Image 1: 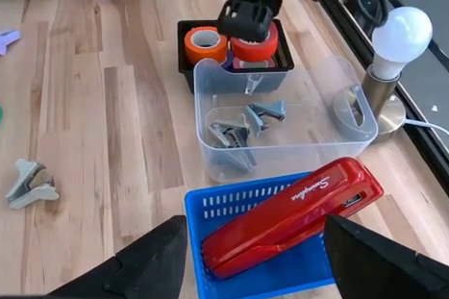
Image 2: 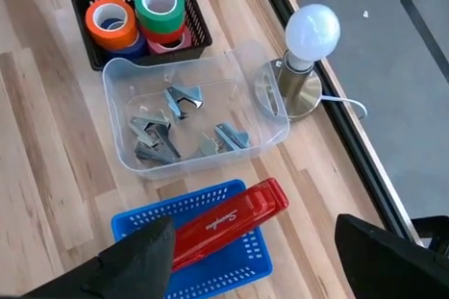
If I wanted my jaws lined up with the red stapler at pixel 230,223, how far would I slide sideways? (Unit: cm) Just about 1.3 centimeters left.
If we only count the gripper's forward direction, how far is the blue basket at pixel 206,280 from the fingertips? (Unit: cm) Approximately 21.0 centimeters.
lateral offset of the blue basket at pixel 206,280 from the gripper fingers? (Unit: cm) Estimate: 4.2 centimeters left.
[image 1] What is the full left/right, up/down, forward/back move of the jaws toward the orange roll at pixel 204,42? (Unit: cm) About 5.3 centimeters left, 7.3 centimeters up and 40.9 centimeters forward.
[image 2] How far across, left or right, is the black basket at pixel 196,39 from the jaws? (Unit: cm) Looks like 6.2 centimeters left.
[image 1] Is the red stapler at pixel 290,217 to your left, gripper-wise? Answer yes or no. no
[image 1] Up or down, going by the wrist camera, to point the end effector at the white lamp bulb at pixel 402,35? Nudge it up.
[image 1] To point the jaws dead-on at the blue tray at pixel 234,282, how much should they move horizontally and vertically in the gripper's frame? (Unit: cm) 0.8 centimeters left and 16.0 centimeters down to line up with the blue tray at pixel 234,282.
